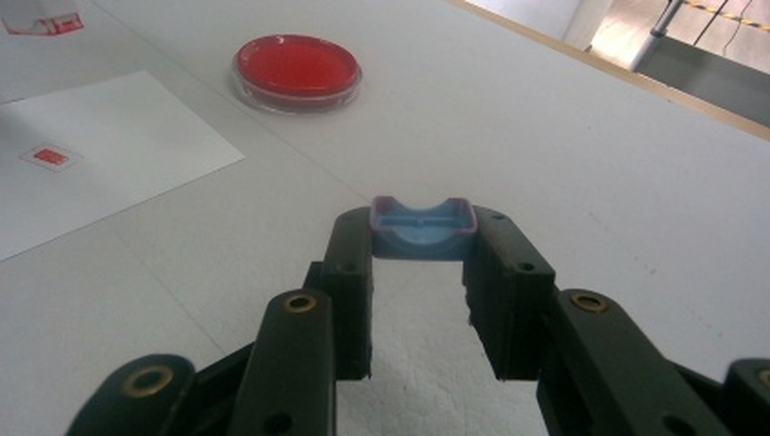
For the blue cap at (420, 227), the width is 1.0 cm.
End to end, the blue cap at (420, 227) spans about 2.2 cm.
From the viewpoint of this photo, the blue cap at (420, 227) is 8.2 cm away.
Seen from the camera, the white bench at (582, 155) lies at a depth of 25.4 cm.
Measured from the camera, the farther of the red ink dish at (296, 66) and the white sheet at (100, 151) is the red ink dish.
